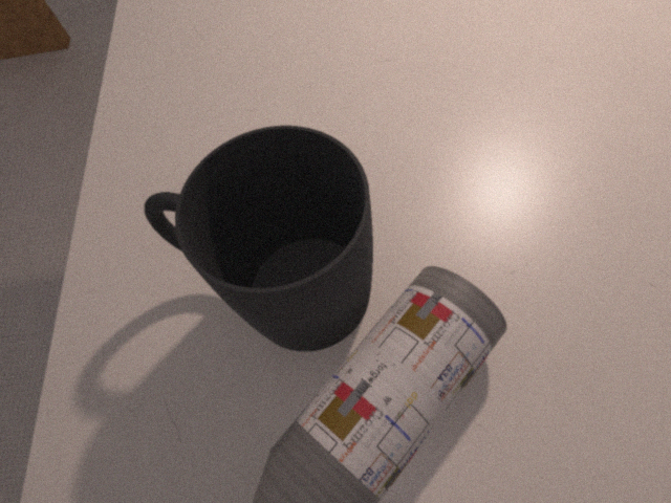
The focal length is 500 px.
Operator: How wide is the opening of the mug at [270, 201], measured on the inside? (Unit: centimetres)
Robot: 8.7 cm
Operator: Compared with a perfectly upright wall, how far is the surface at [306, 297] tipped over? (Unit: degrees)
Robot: 1 deg
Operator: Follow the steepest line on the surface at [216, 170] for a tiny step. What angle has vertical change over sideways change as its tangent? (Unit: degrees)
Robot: 90 deg
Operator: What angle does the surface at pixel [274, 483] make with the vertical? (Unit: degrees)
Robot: 53 deg
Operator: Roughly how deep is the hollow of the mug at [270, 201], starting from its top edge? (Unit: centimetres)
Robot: 10.4 cm
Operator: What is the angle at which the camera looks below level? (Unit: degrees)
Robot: 61 deg
